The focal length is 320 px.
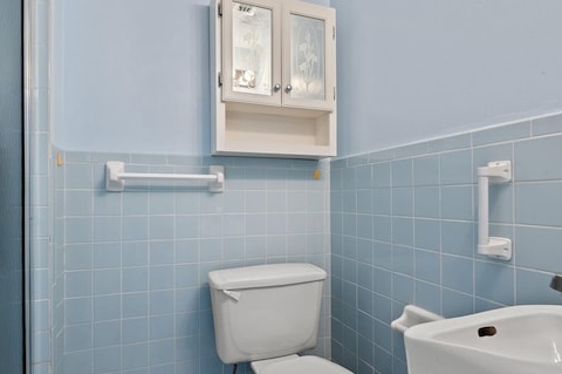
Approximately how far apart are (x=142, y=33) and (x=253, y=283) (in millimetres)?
1130

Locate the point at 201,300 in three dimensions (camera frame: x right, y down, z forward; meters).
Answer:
(-0.35, 0.50, 1.38)

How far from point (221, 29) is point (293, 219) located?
878mm

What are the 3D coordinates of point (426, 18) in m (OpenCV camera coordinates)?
(0.49, -0.57, 1.17)

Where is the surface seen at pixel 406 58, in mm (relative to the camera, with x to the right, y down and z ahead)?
(450, -463, 1239)

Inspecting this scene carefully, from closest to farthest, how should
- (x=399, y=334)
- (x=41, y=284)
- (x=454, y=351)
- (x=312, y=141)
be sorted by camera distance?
1. (x=454, y=351)
2. (x=41, y=284)
3. (x=399, y=334)
4. (x=312, y=141)

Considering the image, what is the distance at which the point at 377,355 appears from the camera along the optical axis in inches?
51.4

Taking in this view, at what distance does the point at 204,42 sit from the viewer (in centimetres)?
146

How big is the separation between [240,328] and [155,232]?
1.73 feet

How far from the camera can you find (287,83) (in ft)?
4.60

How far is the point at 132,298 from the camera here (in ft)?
4.19

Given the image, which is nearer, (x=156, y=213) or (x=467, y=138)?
(x=467, y=138)

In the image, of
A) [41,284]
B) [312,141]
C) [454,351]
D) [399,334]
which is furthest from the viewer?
[312,141]

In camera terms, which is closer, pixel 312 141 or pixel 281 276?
pixel 281 276

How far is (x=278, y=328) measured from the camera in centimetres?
129

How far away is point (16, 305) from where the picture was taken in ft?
2.88

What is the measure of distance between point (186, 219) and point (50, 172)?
1.74 ft

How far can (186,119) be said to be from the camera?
55.6 inches

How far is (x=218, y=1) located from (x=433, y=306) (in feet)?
4.50

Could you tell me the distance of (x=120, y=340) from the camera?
125 cm

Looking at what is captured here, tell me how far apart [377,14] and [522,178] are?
873 millimetres

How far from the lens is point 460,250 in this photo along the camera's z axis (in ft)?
3.30

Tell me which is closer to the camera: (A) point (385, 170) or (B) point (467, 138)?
(B) point (467, 138)
